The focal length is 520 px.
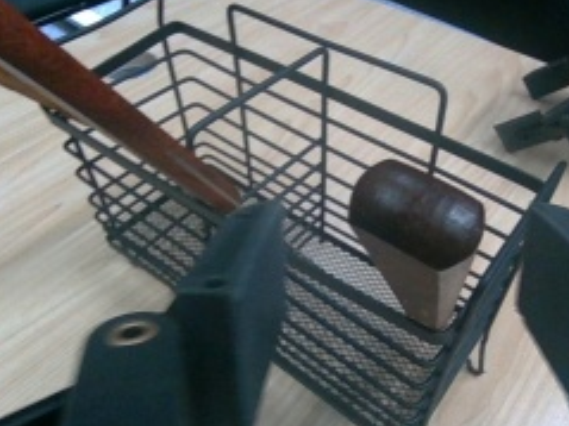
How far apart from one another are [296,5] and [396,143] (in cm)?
24.2

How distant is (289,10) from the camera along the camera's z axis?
0.553 metres

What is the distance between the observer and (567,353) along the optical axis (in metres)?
0.081

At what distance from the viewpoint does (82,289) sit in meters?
0.319

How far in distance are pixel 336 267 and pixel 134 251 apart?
122 millimetres

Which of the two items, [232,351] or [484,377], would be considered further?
[484,377]

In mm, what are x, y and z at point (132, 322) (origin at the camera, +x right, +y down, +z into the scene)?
(-20, 15, 73)

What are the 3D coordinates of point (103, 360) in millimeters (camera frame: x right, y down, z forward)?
(-22, 18, 66)

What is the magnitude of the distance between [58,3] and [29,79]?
1.063 metres

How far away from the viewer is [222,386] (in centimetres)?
7.7

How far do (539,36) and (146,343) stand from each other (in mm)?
1322

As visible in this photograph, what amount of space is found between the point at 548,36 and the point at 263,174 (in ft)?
3.469

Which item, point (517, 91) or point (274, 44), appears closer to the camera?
point (517, 91)

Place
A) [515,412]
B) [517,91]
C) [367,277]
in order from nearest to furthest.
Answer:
[515,412]
[367,277]
[517,91]

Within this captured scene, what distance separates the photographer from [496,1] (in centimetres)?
118.9

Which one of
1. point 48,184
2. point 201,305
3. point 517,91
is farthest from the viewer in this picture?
point 517,91

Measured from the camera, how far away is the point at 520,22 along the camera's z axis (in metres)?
1.170

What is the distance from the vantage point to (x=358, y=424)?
24.1 centimetres

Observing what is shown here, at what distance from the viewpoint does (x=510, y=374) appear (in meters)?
0.260

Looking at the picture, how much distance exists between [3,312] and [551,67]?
1.407 feet

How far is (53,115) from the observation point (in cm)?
23.4

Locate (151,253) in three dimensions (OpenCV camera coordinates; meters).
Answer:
(-0.078, 0.025, 0.323)

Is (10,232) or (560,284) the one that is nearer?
(560,284)
